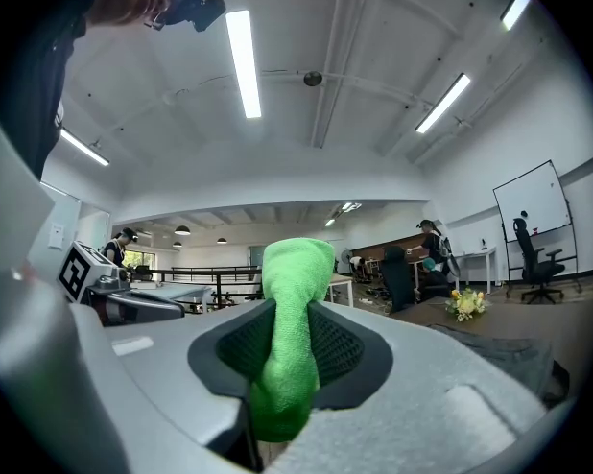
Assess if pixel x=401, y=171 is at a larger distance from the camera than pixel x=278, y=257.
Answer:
yep
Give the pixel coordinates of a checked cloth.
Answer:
not in the image
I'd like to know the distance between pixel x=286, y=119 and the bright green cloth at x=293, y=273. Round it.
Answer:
10 feet
